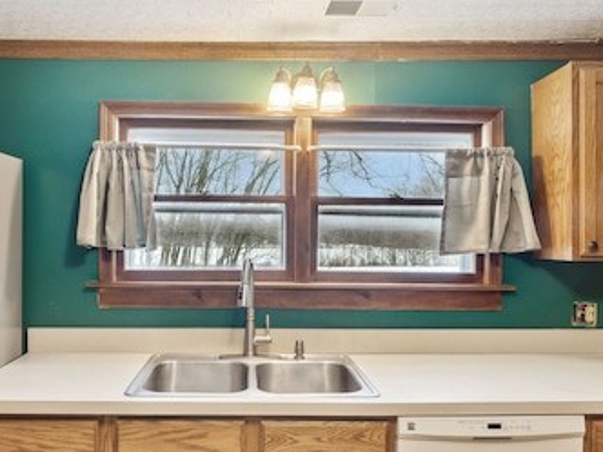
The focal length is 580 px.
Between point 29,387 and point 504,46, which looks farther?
point 504,46

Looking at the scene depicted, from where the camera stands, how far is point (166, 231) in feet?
8.32

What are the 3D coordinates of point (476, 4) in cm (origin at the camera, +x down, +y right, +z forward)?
(-79, 62, 212)

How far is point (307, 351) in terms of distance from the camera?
8.14ft

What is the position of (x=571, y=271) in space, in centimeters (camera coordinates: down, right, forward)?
(20, 116, 261)

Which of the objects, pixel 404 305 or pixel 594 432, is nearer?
pixel 594 432

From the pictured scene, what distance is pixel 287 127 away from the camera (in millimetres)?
2554

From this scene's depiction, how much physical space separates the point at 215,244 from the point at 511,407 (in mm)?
1347

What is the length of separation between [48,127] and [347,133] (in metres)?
1.30

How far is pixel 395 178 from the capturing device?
262 cm

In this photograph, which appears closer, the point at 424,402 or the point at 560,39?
the point at 424,402

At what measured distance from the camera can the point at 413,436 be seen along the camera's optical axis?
1.81 m

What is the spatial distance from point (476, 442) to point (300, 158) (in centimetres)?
130

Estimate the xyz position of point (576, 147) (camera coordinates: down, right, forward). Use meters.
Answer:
(-0.29, 1.03, 2.26)

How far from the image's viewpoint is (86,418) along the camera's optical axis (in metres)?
1.76

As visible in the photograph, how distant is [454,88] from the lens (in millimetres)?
2567

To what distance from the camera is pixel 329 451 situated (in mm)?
1811

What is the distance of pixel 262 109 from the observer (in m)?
2.49

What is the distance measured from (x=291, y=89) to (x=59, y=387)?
4.70 feet

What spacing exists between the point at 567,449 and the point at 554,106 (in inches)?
51.1

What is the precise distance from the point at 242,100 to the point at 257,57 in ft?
0.64
